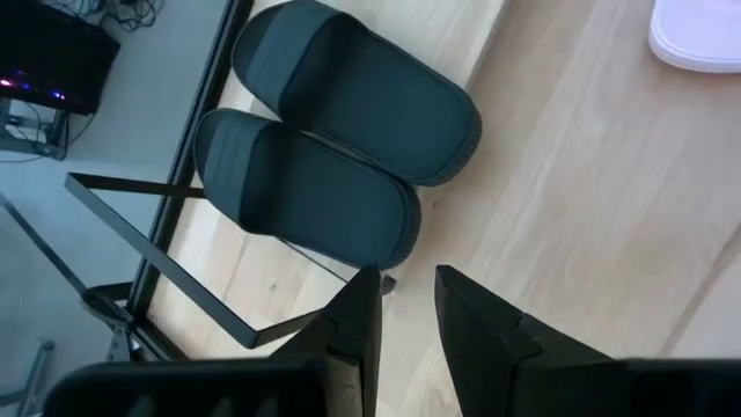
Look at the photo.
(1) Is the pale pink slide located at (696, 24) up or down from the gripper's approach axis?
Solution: up
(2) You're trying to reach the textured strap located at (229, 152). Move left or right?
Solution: left
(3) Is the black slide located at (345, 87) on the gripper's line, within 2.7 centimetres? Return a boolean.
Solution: false
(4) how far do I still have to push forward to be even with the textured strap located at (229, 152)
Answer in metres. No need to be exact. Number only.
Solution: 0.20
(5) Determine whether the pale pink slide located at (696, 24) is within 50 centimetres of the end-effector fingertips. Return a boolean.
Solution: true
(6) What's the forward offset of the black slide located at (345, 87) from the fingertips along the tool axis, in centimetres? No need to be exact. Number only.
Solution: 21
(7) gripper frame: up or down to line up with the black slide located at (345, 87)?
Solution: up
